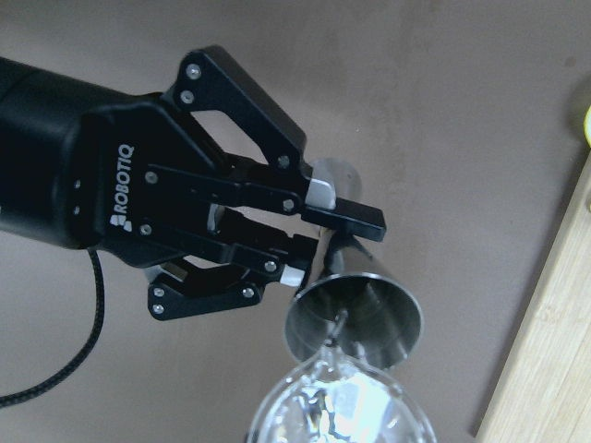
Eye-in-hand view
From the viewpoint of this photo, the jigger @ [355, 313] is 17.0 centimeters away.
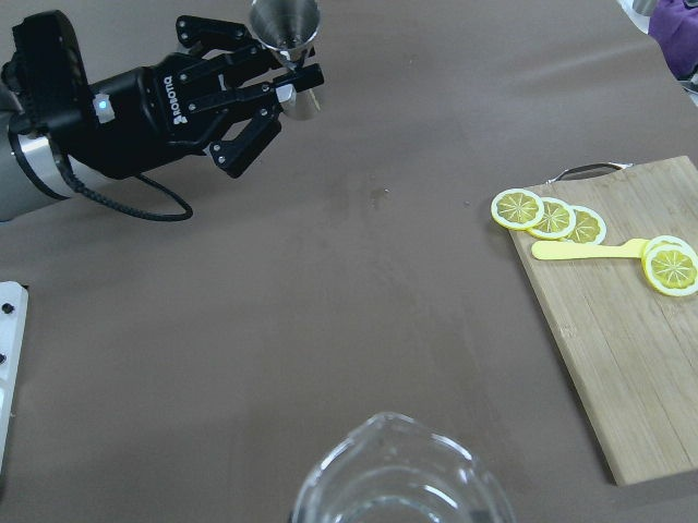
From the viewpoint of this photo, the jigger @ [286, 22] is 37.3 centimeters away.
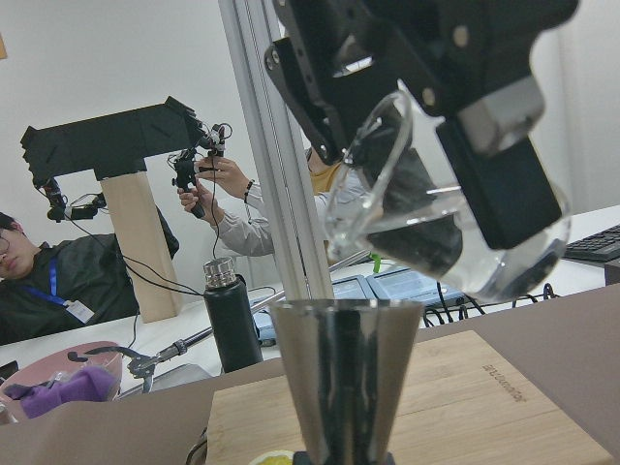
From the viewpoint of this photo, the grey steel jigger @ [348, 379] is 11.7 centimeters away.
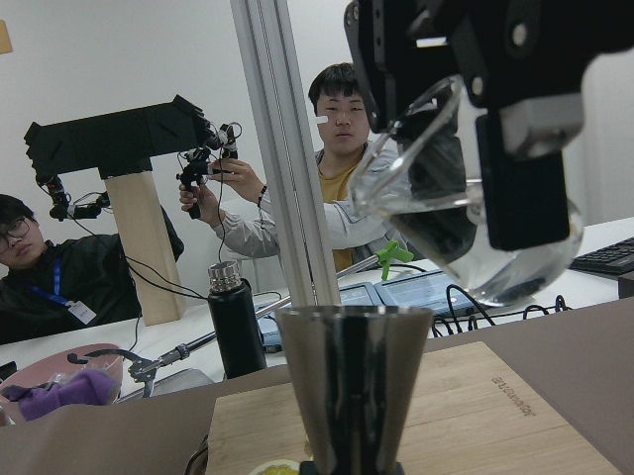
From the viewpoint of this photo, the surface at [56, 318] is 133.2 centimeters away.
